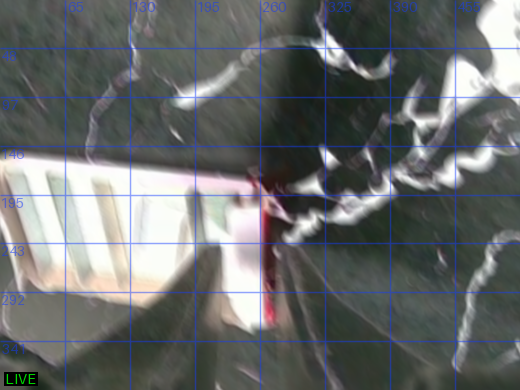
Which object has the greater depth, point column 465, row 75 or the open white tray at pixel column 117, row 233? The open white tray at pixel column 117, row 233
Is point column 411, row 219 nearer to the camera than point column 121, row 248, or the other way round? Point column 411, row 219
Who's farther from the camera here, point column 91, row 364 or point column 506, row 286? Point column 506, row 286
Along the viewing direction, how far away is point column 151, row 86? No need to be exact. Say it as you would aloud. Fifteen centimetres
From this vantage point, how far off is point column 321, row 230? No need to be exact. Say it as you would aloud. Sixteen centimetres
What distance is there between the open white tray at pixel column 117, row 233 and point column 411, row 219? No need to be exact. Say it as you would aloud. Eight centimetres
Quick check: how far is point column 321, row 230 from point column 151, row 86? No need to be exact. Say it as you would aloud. Five centimetres
